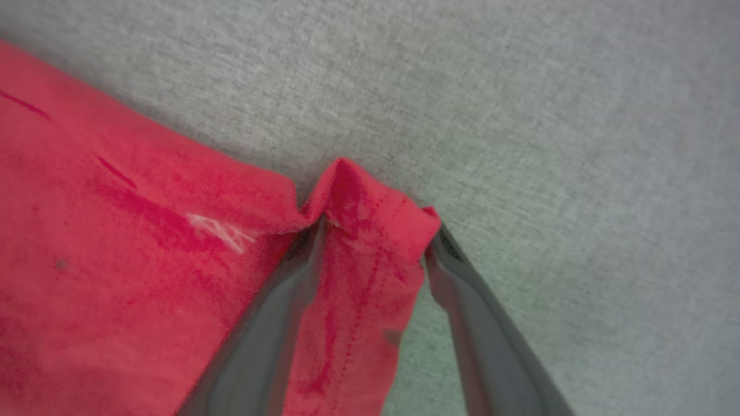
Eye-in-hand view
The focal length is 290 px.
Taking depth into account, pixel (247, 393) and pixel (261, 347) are 0.9 cm apart.
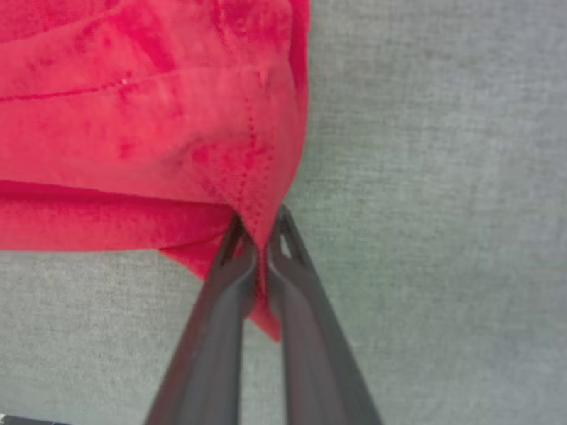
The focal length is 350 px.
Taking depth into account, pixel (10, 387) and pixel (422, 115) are 18.7 cm apart.
